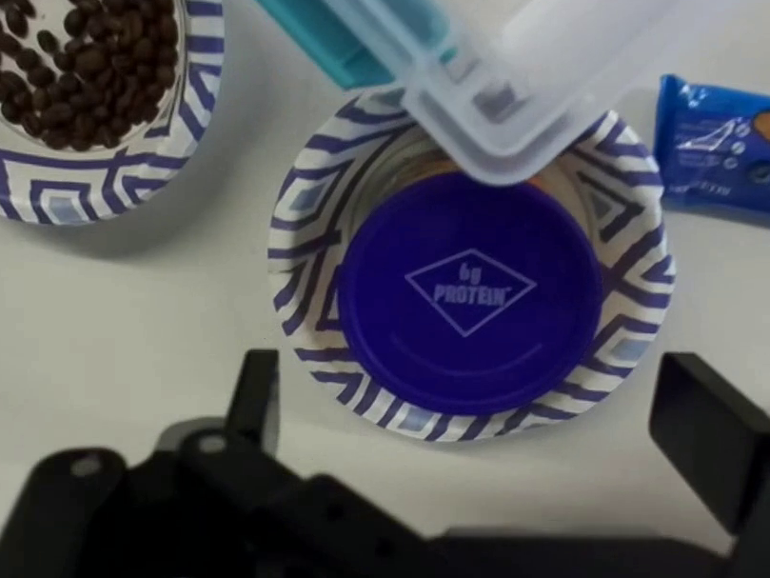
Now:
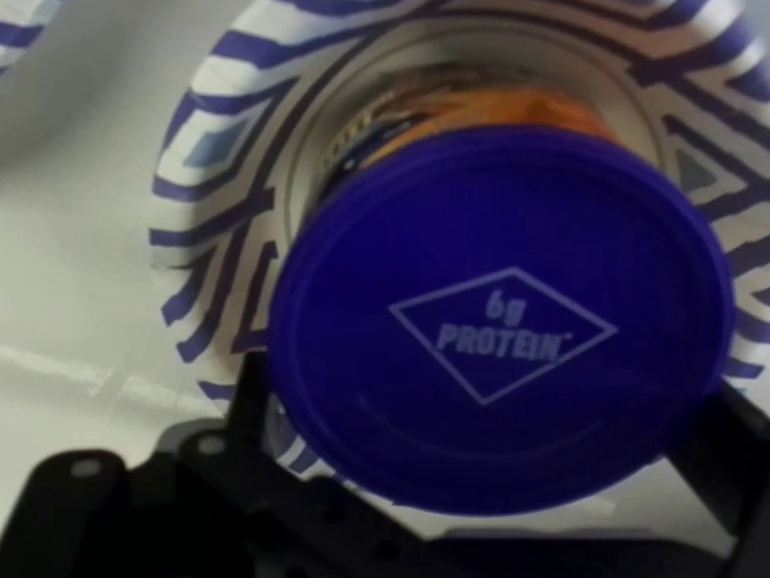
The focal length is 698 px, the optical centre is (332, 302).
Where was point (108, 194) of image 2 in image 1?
[223, 255]
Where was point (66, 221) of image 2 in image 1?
[198, 275]
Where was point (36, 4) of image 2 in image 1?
[186, 146]
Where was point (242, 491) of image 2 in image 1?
on the gripper
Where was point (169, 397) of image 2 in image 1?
hidden
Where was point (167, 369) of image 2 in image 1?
hidden
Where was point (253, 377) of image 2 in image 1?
on the gripper
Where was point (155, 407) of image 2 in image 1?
hidden
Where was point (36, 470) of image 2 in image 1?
on the gripper
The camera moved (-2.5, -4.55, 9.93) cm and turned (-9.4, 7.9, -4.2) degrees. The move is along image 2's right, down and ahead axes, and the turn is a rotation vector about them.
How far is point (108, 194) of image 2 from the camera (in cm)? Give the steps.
Same point in image 1: (223, 255)
Lens distortion: small
With the camera's turn undone = (223, 255) rotated by (9.4, -7.9, 4.2) degrees = (126, 122)
Shift in y = 122 - 194 = -72 px
Pixels from centre = 122 - 302 = -180 px
Depth = (focal length * move down - pixels from centre * move ahead) / shift = (698 * (-4.55) - (-180) * 9.93) / (-72) = (-3175.9 - (-1787.4)) / (-72) = -1388.5 / (-72) = 19.3 cm
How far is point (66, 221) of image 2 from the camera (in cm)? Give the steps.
Same point in image 1: (198, 275)
Lens distortion: small
With the camera's turn undone = (198, 275) rotated by (9.4, -7.9, 4.2) degrees = (97, 141)
Shift in y = 141 - 221 = -80 px
Pixels from centre = 141 - 302 = -161 px
Depth = (focal length * move down - pixels from centre * move ahead) / shift = (698 * (-4.55) - (-161) * 9.93) / (-80) = (-3175.9 - (-1598.73)) / (-80) = -1577.17 / (-80) = 19.7 cm
